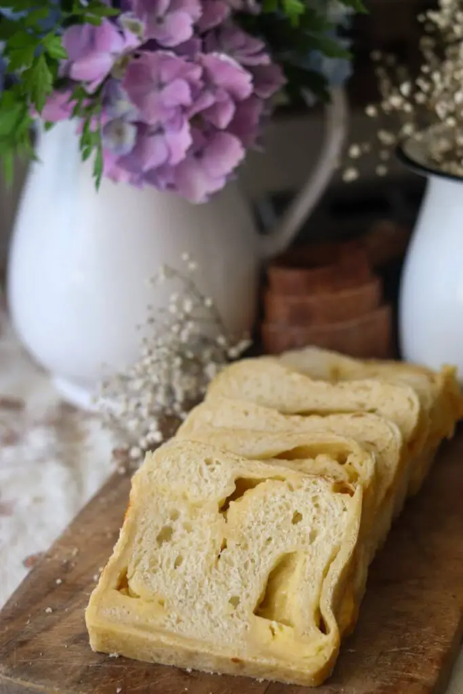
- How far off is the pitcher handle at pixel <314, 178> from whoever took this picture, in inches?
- 29.6 in
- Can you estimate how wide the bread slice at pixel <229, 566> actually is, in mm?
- 103 mm
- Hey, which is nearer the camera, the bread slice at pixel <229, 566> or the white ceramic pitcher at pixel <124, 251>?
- the bread slice
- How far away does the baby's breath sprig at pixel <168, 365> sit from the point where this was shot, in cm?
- 69.0 cm
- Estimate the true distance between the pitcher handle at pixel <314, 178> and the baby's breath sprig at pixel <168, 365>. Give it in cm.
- 15.0 cm
